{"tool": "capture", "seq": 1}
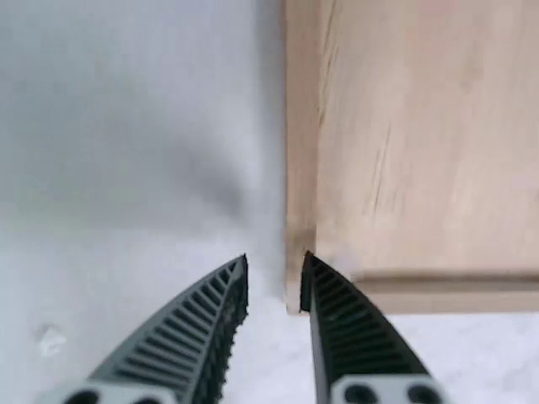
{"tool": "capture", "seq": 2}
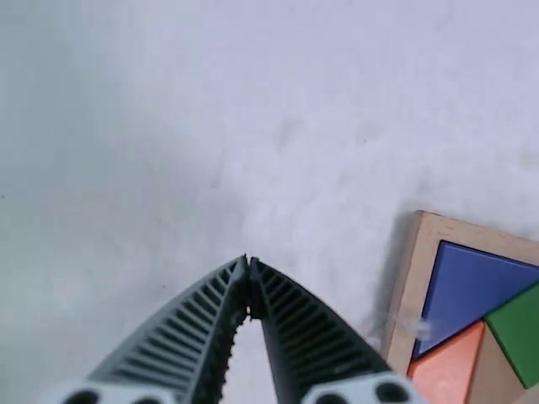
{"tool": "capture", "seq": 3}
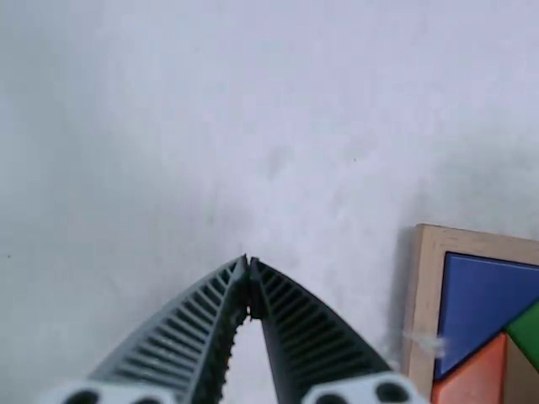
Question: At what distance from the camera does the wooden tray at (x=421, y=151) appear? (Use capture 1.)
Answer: 12.2 cm

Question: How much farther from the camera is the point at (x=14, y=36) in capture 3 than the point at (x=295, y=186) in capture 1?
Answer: 4.0 cm

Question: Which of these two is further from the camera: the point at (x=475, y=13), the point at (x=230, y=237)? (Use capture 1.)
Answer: The point at (x=230, y=237)

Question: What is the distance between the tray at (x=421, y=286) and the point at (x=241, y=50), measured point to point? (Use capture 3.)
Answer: 12.0 cm

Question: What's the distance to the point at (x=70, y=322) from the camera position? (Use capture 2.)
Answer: 15.2 cm

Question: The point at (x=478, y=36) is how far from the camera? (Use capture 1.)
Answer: 10.8 cm

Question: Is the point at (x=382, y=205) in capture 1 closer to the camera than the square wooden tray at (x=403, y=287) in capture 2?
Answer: Yes

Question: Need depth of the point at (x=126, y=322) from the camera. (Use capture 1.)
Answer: 14.7 cm

